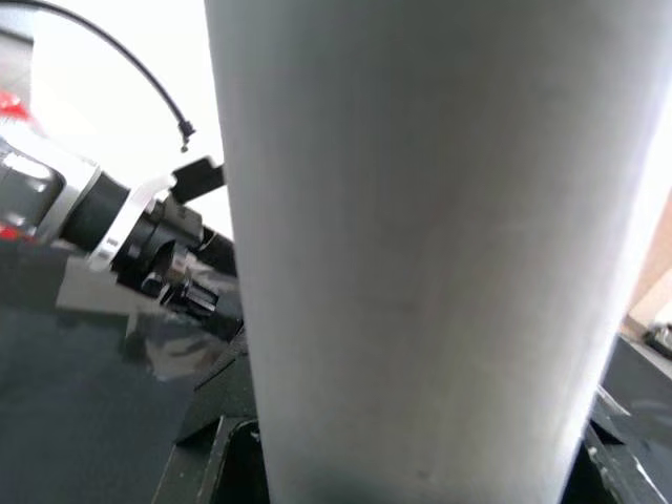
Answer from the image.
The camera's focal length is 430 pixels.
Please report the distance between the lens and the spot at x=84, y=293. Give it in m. around 0.306 meters
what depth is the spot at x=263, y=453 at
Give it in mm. around 65 millimeters
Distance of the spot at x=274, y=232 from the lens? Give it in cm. around 5.1 centimeters
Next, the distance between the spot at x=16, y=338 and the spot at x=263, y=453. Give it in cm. around 26.0 centimeters
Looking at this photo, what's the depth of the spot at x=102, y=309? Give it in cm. around 29.9 centimeters
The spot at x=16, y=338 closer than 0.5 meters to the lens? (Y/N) Y
